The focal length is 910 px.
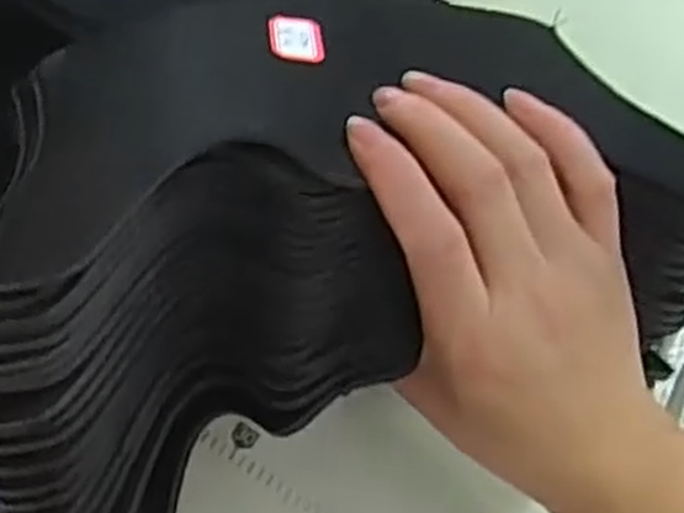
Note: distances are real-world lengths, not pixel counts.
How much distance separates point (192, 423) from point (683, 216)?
0.190 m

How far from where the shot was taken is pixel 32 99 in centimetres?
32.2

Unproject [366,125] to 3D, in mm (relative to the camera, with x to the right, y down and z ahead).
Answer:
(8, -43, 300)

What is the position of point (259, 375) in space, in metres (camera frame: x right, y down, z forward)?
(-0.029, 0.040, 0.321)

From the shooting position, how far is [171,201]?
297 millimetres

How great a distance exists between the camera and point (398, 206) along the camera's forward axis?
0.965ft

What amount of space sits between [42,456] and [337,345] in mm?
105

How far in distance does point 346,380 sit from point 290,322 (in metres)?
0.036

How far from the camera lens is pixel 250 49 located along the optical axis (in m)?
0.334

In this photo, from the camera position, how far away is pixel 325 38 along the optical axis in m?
0.344

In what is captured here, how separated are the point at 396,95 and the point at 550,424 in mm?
118

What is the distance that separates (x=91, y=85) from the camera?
1.054 ft

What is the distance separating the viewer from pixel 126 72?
12.80 inches

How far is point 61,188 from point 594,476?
197 millimetres

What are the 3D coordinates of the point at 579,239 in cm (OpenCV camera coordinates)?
(7.6, -0.7, 31.9)

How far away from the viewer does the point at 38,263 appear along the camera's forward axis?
0.264 metres

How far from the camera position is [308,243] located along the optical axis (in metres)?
0.299

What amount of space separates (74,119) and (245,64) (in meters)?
0.066
